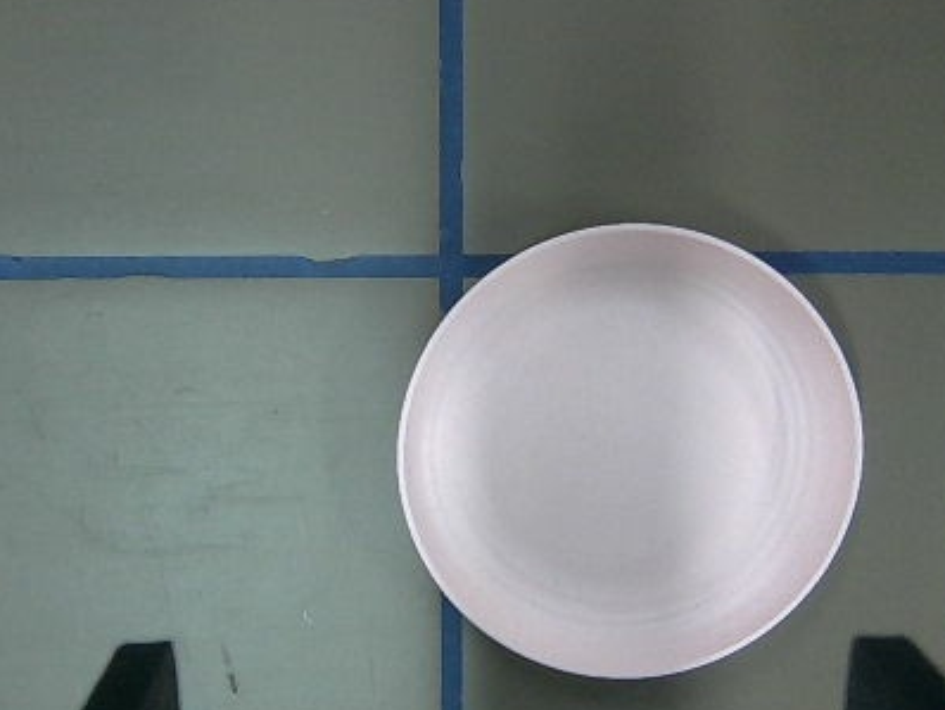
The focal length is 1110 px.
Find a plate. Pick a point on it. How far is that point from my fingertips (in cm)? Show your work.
Where the fingertips would meet: pixel (510, 666), depth: about 15.9 cm
Plate: pixel (630, 459), depth: about 49.5 cm
Ahead = object depth - fingertip depth = 49.5 - 15.9 = 33.6 cm
Right of the fingertips: about 7.8 cm
Down from the fingertips: about -1.1 cm
Distance = sqrt(ahead^2 + right^2 + down^2) = sqrt(33.6^2 + 7.8^2 + (-1.1)^2) = 34.5 cm
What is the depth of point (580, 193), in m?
0.478
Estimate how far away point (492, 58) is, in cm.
46.9
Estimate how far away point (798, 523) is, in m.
0.488
